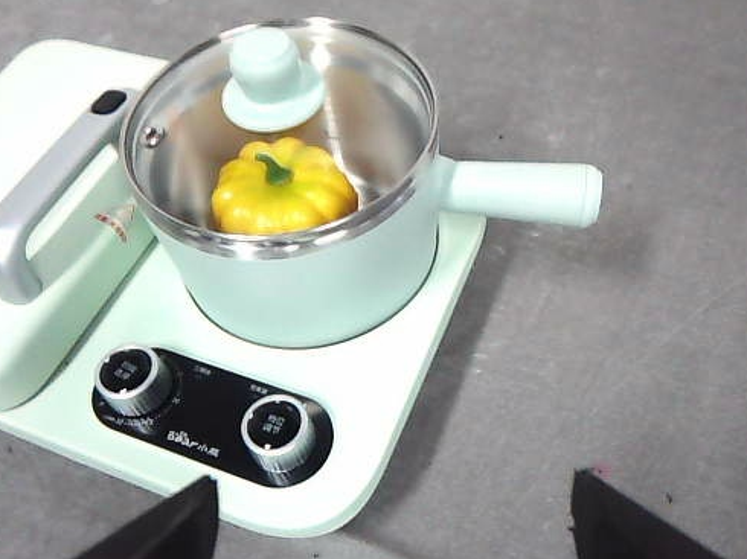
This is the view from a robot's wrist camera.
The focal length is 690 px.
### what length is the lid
15.2 centimeters

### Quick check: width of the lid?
10.3 centimeters

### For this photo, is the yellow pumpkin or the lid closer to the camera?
The lid

